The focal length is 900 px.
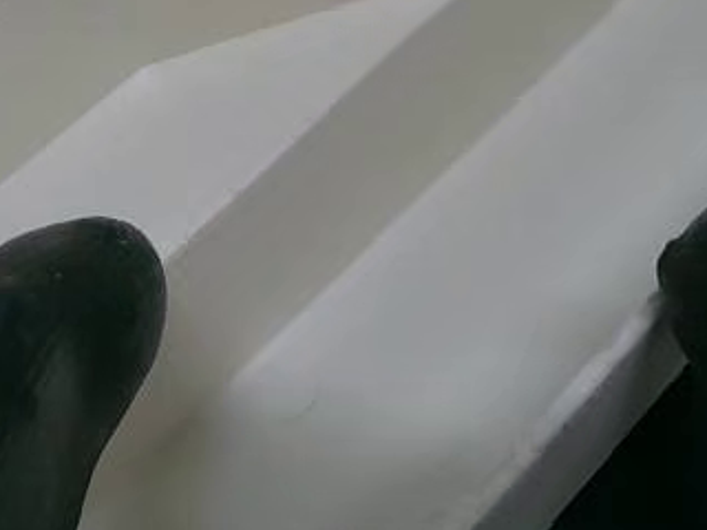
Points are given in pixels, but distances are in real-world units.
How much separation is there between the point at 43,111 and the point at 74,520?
9.4 cm

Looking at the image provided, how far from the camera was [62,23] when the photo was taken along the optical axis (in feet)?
0.484

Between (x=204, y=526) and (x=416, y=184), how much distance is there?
56mm

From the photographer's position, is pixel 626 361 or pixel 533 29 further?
pixel 533 29

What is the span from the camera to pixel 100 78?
0.157m

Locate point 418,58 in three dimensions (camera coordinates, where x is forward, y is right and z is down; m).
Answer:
(0.125, 0.009, -0.029)

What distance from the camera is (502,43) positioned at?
5.22 inches

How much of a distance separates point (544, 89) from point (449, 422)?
5.7 centimetres

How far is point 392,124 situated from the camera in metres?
0.126

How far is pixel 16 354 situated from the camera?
0.066 meters

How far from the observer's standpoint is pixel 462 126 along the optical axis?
0.439 feet

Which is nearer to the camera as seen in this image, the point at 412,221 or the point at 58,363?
the point at 58,363

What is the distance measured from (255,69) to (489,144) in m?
0.046

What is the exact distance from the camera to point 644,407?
0.108m

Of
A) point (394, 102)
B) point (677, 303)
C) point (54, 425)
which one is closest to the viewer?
point (54, 425)

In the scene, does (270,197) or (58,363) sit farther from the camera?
(270,197)

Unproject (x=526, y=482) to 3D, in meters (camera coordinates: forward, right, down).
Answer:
(0.093, 0.018, 0.022)

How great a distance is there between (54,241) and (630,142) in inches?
3.31

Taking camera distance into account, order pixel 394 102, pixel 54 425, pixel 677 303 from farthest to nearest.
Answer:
pixel 394 102 → pixel 677 303 → pixel 54 425

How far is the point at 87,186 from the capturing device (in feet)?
0.491

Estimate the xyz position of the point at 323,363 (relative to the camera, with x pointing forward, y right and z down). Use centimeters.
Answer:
(12.2, -0.4, 1.3)

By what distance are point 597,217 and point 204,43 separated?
8.0 centimetres

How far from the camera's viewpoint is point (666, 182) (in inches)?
4.87
